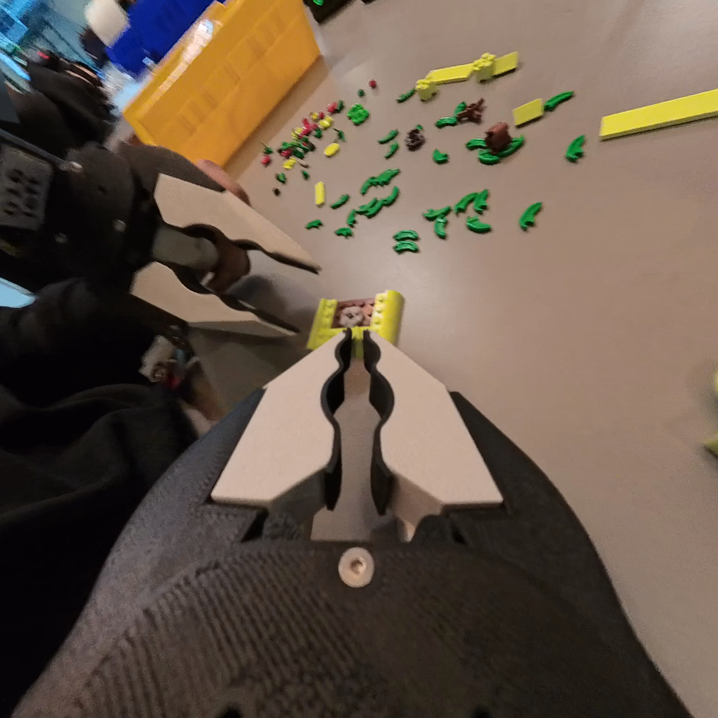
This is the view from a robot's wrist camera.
Input: How far away from the viewer does point <648, 185> sit (mm)?
Output: Around 151 mm.
Input: How far away from the viewer does point <46, 486> sit (mm)?
Output: Around 173 mm.
Input: How far away from the viewer does point <185, 360> sit (mm)?
Output: Around 330 mm.
Input: How far away from the viewer does point <580, 21> sit (mm)?
Output: Around 222 mm.
Input: How far away from the viewer does point <394, 332> sit (mm)?
Output: Around 183 mm.
Input: How far away from the viewer does point <344, 425> sit (mm)?
Output: Around 176 mm.
